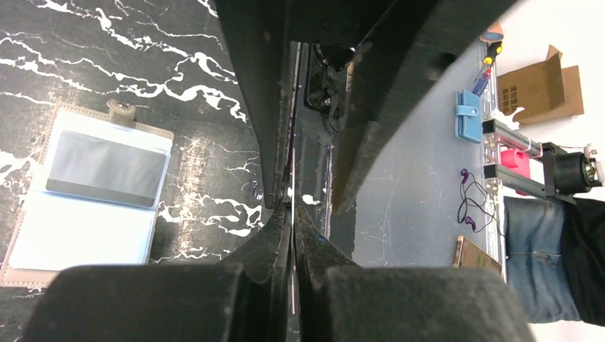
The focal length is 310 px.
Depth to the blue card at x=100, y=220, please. 27.3 centimeters
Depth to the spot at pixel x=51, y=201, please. 25.7 centimeters
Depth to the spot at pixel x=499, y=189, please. 69.8 centimeters
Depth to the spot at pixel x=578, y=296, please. 88.7 centimeters
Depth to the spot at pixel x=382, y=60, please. 10.1 centimeters
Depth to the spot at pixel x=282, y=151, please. 11.5 centimeters
